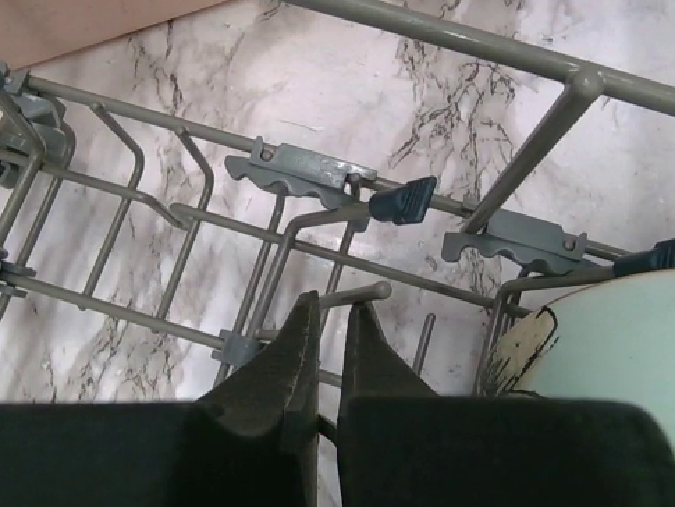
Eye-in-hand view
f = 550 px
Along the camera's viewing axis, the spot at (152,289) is 25 cm out.
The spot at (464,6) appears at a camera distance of 28 cm.
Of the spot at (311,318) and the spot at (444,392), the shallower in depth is the spot at (311,318).
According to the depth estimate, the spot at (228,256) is 25 cm from the camera.
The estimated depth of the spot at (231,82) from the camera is 27 cm.
